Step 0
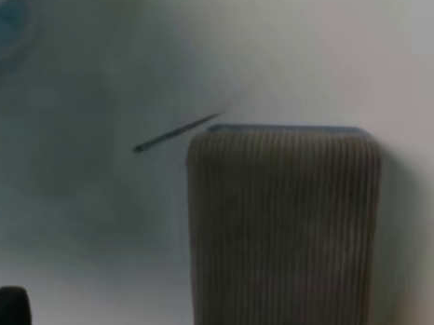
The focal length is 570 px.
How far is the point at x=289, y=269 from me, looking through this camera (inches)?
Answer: 6.8in
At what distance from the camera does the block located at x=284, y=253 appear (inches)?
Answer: 6.7in
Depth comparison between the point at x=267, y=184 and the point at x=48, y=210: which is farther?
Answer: the point at x=48, y=210
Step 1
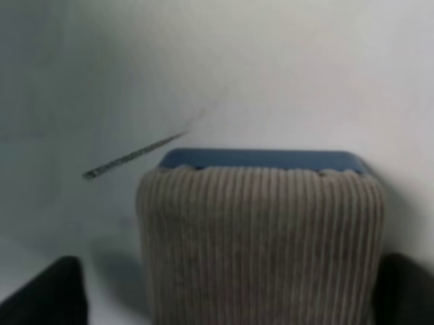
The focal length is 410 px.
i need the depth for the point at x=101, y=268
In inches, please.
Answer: 5.4in
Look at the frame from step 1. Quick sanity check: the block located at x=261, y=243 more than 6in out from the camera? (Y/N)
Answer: N
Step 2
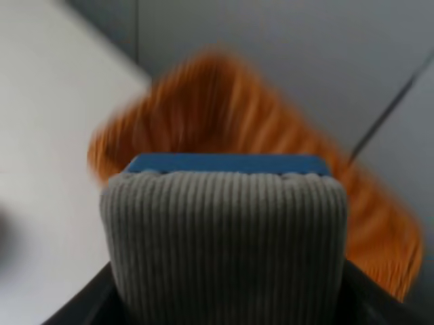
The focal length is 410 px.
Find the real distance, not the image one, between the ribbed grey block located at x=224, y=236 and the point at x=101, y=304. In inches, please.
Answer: 1.1in
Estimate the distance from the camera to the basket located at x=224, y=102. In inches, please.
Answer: 18.7in
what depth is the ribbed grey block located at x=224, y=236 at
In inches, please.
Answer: 3.1in
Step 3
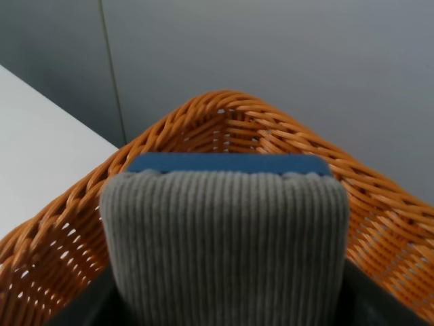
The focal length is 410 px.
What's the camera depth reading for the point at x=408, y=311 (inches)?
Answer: 3.7in
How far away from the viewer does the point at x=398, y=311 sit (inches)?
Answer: 3.8in
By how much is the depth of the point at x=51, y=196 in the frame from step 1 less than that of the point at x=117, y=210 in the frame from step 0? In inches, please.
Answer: 3.0in
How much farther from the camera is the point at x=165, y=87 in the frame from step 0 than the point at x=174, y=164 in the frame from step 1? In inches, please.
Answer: 3.3in
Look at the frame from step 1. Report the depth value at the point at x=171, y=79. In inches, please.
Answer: 4.2in
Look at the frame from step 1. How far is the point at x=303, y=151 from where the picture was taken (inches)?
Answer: 4.4in
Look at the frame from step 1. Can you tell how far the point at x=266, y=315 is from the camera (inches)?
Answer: 4.1in
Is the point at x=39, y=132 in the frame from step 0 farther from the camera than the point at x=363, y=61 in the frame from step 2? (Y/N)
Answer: N
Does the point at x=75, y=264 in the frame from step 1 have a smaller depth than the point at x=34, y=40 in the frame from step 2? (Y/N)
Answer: Y
